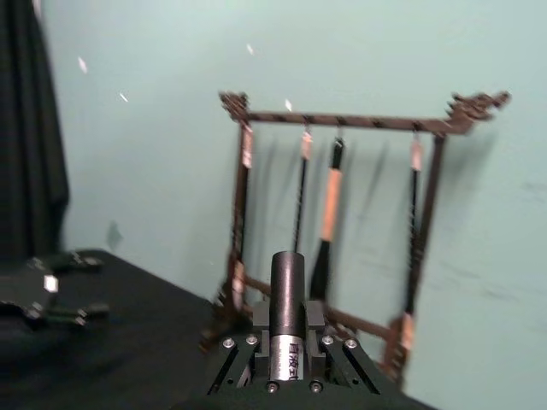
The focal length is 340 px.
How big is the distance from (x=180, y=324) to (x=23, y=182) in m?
0.618

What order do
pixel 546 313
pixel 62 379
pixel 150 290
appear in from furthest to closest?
pixel 150 290 > pixel 62 379 > pixel 546 313

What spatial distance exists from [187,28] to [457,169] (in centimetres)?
50.1

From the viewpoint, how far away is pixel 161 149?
66.7cm

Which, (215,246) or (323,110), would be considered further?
(215,246)

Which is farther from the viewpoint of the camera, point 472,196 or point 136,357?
point 136,357

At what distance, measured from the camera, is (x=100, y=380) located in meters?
0.408

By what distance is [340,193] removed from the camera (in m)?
0.451

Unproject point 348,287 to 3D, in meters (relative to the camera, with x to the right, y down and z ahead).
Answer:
(0.105, 0.112, 0.458)

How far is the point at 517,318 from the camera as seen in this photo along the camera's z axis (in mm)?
349

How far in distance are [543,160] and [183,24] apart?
57.5 cm

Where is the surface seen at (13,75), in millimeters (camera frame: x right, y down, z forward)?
(-629, -317, 813)

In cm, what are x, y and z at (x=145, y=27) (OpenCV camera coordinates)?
(-24.7, -35.0, 65.6)

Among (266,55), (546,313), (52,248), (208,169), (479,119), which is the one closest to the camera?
(479,119)

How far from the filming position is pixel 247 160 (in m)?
0.441

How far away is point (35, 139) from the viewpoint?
84.6 centimetres

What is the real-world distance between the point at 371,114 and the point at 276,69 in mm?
165

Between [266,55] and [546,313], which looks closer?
[546,313]

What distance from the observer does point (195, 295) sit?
25.54 inches

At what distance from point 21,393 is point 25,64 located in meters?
0.788

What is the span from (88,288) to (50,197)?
393 millimetres

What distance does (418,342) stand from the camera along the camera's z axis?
410mm

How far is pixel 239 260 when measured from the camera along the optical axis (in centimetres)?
47.5
